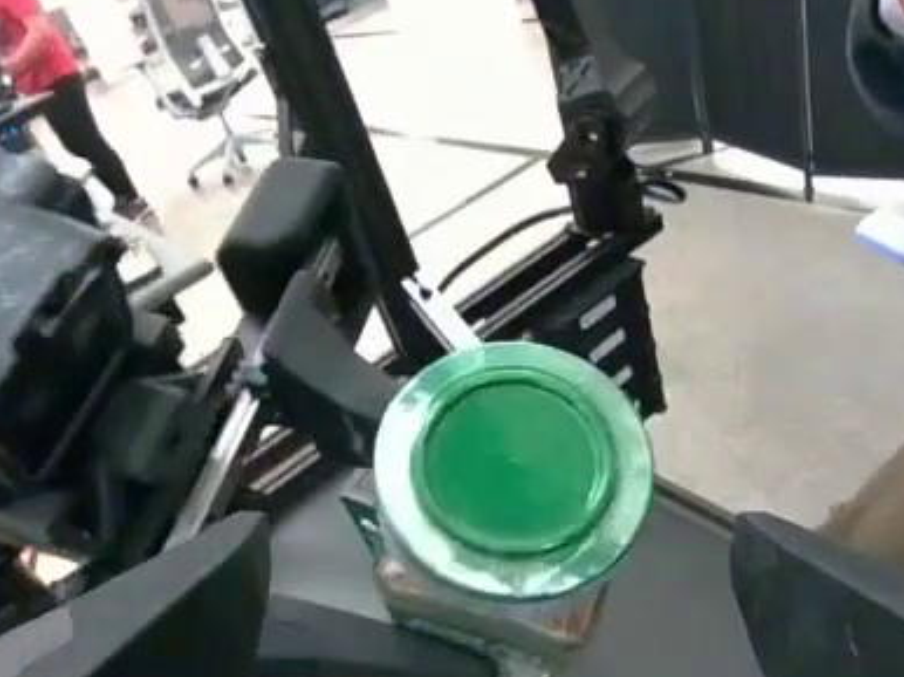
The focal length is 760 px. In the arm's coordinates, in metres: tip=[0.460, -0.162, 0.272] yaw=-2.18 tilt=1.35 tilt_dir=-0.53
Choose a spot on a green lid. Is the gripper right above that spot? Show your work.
Green lid: pixel (511, 462)
Spot straight below the gripper: (511, 556)
Gap right in the picture ≈ 0.003 m
Gap up in the picture ≈ 0.013 m
Picture right, in the arm's axes = (cos(yaw), sin(yaw)) = (cos(-2.18), sin(-2.18)) = (-0.572, -0.820)
Picture up, in the arm's axes = (-sin(yaw), cos(yaw)) = (0.820, -0.572)
Move = gap right × picture right + gap up × picture up = 0.003 × (-0.572, -0.820) + 0.013 × (0.820, -0.572) = (0.009, -0.010) m
Goal = tip + move = (0.460, -0.162) + (0.009, -0.010) = (0.469, -0.172) m
Distance to move = √(0.009² + (-0.010)²) = 0.013 m
Lined up (within 0.02 m)? 0.013 < 0.02, so yes
